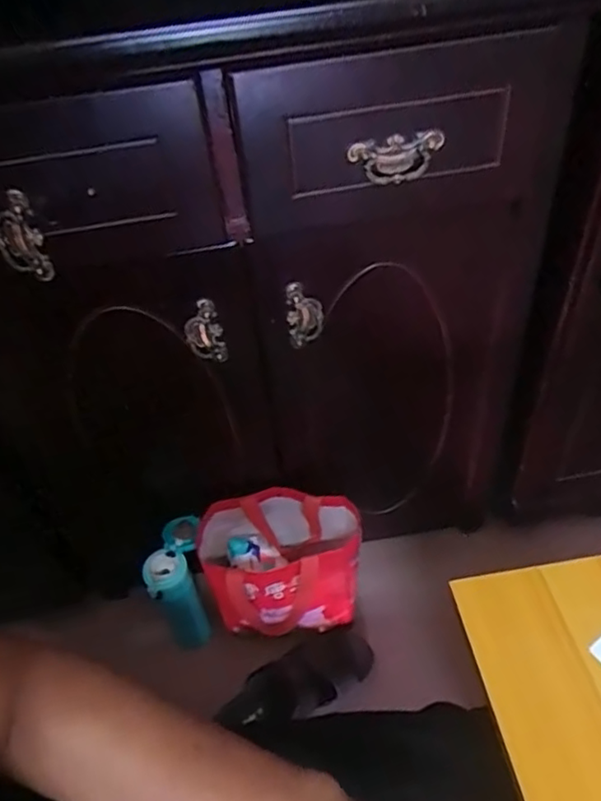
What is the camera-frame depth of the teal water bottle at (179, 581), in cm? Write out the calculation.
Edge pixels: (171, 520), (186, 648)
Actual span across the view: about 19.7 cm
Apparent span = sqrt((186 - 171)^2 + (648 - 520)^2) = 129 px
Focal length: about 620 px
Distance = focal length * actual span / apparent span = 620 * 19.7 / 129 = 94.7 cm
